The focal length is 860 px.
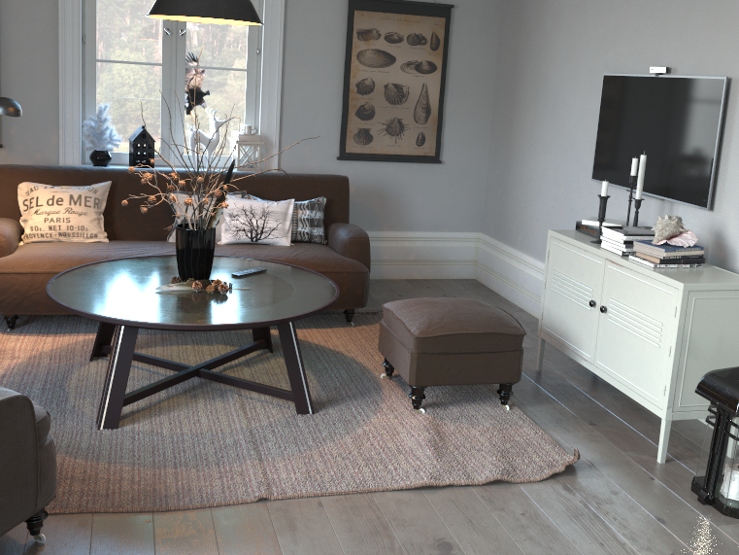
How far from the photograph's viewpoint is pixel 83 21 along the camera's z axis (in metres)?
5.53

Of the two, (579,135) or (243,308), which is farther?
(579,135)

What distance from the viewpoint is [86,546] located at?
270 centimetres

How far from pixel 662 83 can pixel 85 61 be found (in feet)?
11.8

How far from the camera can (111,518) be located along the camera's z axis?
2870 millimetres

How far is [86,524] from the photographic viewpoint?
2.83 meters

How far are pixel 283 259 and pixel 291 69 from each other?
1.66 metres

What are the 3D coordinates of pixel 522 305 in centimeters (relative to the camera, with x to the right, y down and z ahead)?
(103, 19, 581)

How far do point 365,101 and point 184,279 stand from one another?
261 cm

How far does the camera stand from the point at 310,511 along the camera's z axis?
2990mm

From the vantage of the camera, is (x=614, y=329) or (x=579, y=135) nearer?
(x=614, y=329)

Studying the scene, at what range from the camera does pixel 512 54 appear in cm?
602

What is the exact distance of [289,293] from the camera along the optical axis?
3.91 m

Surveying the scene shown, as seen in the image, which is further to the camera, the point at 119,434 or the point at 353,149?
the point at 353,149

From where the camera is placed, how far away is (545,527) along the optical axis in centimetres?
298

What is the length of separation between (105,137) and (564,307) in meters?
3.16

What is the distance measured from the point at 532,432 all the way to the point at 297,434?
1.01 metres

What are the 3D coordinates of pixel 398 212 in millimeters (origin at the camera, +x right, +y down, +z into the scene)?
(216, -482, 6353)

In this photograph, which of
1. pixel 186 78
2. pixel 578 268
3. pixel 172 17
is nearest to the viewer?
pixel 172 17

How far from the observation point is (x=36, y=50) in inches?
214

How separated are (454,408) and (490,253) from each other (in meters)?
2.55

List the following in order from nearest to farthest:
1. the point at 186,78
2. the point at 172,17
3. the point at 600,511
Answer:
the point at 600,511, the point at 172,17, the point at 186,78

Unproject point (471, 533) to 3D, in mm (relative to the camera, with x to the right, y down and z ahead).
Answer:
(341, 853, 2916)
